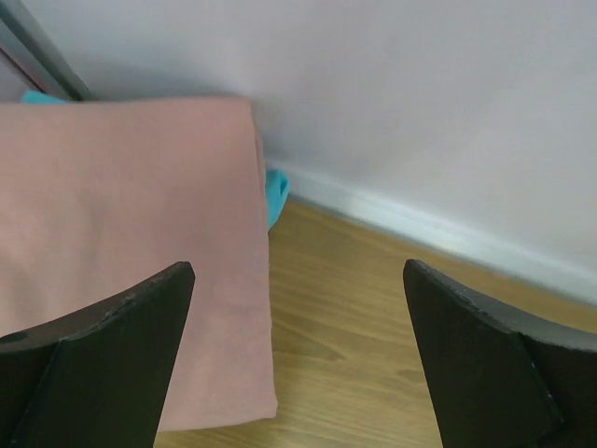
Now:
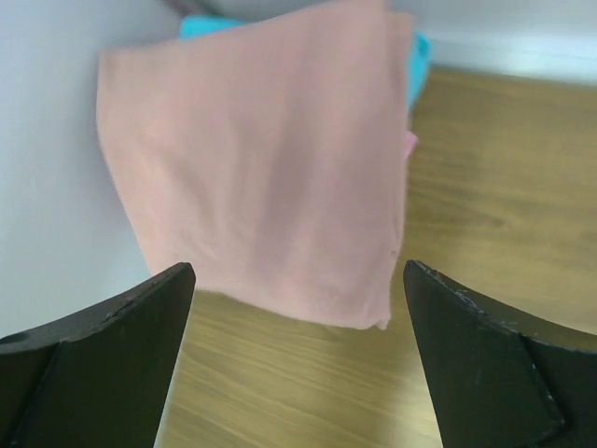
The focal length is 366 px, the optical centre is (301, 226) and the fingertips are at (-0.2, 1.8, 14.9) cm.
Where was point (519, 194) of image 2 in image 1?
[352, 329]
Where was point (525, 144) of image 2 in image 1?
[360, 282]
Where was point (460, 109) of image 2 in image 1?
[310, 242]
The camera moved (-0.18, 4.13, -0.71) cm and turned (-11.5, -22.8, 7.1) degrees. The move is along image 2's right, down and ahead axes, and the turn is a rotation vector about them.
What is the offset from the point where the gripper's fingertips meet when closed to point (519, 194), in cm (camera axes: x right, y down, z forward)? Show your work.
Same point in image 1: (352, 329)
Lens distortion: small
With the camera's turn undone = (352, 329) rotated by (11.5, 22.8, -7.1) degrees = (523, 244)
Parallax in y = 244 − 194 = 50 px
Pixels from centre = 244 − 226 = 18 px
Depth = (focal length × move down − pixels from centre × move ahead) ÷ parallax = (366 × 4.13 − 18 × (-0.71)) ÷ 50 = (1511.58 − (-12.78)) ÷ 50 = 1524.36 ÷ 50 = 30.5 cm
Right of the camera ≈ 18.4 cm
Down from the camera ≈ -2.7 cm
Offset = (right, down, depth) − fingertips = (18.4, -2.7, 30.5) − (-0.2, 1.8, 14.9) = (18.6, -4.5, 15.6) cm
Is that point where the fingertips would close? no
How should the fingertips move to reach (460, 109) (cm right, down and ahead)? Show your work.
Same point in image 1: (310, 242)
Lens distortion: small
With the camera's turn undone = (310, 242) rotated by (11.5, 22.8, -7.1) degrees = (464, 154)
Parallax in y = 154 − 109 = 45 px
Pixels from centre = 154 − 226 = -72 px
Depth = (focal length × move down − pixels from centre × move ahead) ÷ parallax = (366 × 4.13 − (-72) × (-0.71)) ÷ 45 = (1511.58 − 51.12) ÷ 45 = 1460.46 ÷ 45 = 32.5 cm
Right of the camera ≈ 14.2 cm
Down from the camera ≈ -10.5 cm
Offset = (right, down, depth) − fingertips = (14.2, -10.5, 32.5) − (-0.2, 1.8, 14.9) = (14.4, -12.3, 17.6) cm
Is that point where the fingertips would close? no
